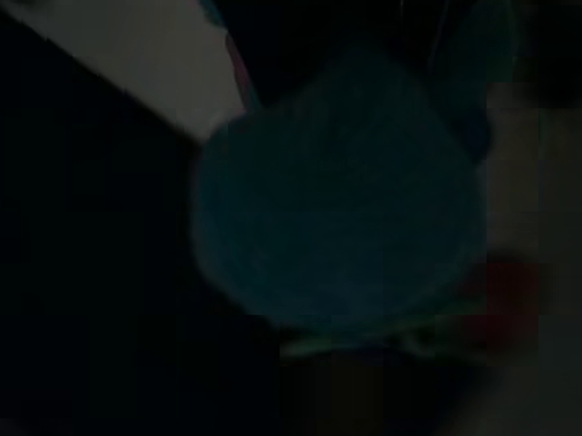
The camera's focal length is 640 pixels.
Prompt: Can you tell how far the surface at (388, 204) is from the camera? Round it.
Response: About 0.07 m

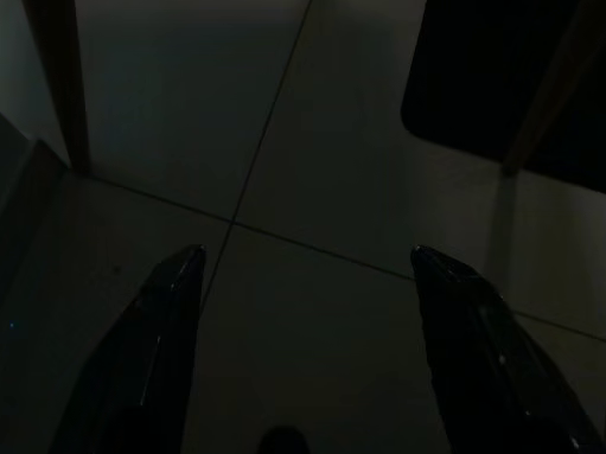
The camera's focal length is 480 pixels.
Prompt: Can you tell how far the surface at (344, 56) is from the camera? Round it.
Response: About 0.85 m

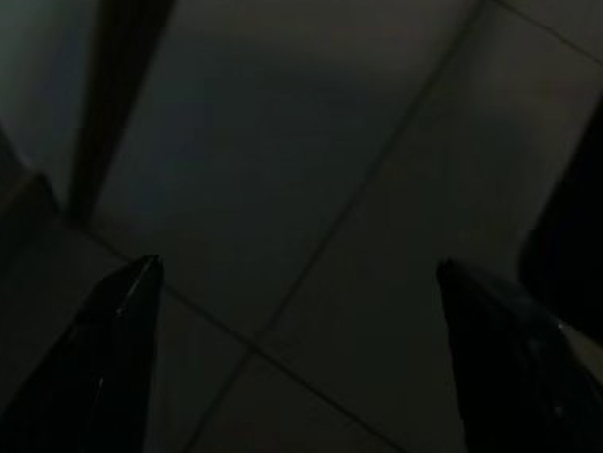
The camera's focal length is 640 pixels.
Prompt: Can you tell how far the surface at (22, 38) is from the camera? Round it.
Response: About 0.80 m

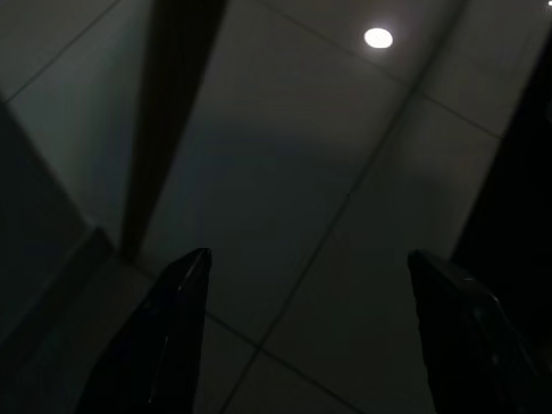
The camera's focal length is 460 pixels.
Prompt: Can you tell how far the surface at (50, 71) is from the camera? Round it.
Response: About 0.88 m

